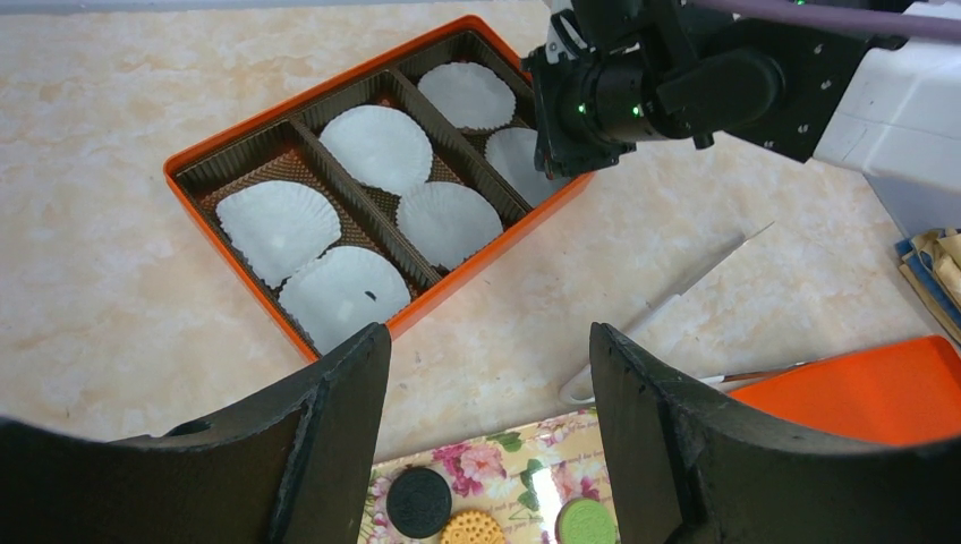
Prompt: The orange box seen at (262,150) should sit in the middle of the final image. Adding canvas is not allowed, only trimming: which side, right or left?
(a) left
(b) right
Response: b

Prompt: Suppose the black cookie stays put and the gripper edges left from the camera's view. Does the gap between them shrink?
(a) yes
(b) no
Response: a

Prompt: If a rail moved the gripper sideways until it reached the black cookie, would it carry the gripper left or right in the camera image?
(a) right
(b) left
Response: b

